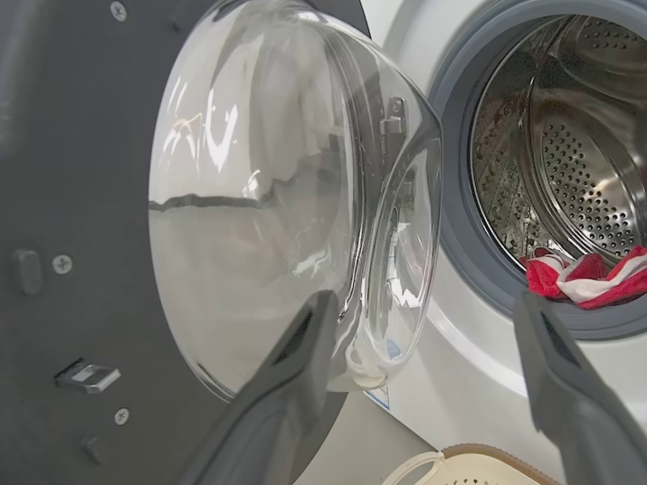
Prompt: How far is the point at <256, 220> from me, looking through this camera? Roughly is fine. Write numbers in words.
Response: Two hundred sixty-seven millimetres

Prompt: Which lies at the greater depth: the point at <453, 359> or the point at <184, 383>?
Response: The point at <453, 359>

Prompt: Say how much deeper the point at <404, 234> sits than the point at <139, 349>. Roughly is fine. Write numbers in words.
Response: One hundred forty-four millimetres

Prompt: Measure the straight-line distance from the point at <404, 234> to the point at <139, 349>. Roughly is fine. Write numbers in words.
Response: Two hundred nineteen millimetres

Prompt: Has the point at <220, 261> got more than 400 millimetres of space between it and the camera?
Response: Nope

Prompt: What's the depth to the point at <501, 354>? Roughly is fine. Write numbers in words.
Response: Five hundred nine millimetres

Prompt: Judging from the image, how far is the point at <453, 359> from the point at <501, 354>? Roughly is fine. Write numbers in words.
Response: Seventy-one millimetres

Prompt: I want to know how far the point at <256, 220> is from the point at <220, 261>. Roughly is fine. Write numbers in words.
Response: Thirty-one millimetres

